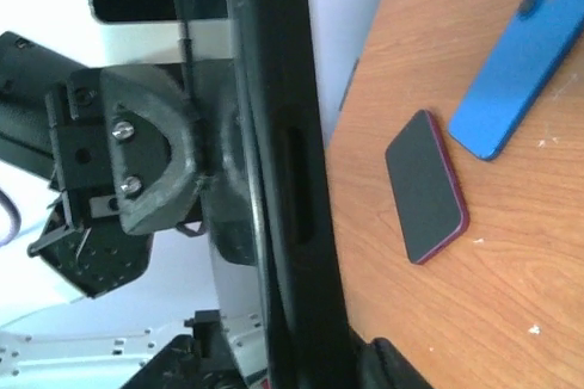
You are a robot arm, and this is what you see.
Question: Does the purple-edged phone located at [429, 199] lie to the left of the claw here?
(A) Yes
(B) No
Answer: B

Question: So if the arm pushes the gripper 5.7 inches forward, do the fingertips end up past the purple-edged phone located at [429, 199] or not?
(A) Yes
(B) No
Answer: B

